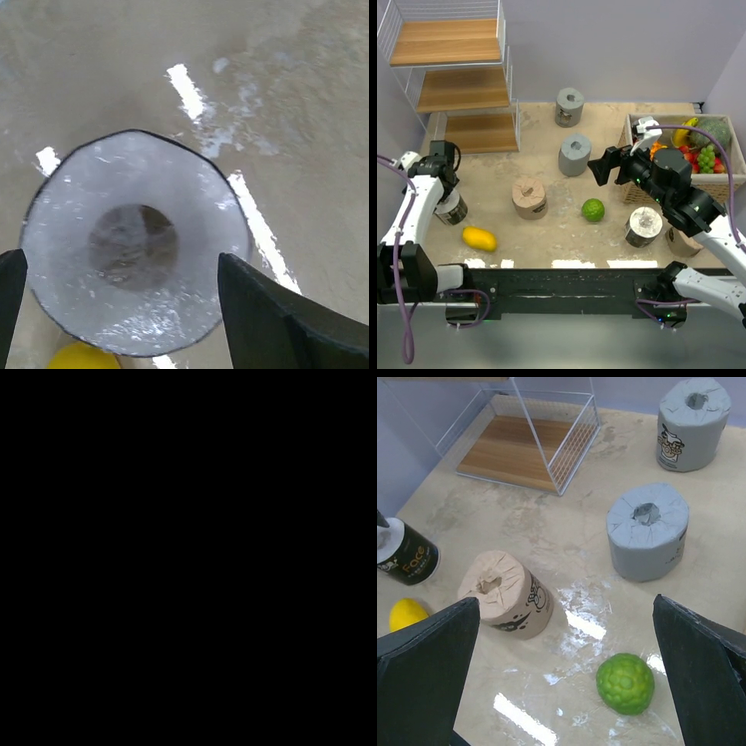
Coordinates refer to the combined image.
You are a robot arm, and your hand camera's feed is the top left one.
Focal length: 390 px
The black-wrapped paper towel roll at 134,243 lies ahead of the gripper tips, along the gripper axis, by 0.7 inches.
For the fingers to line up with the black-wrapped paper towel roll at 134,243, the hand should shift 0.2 inches right.
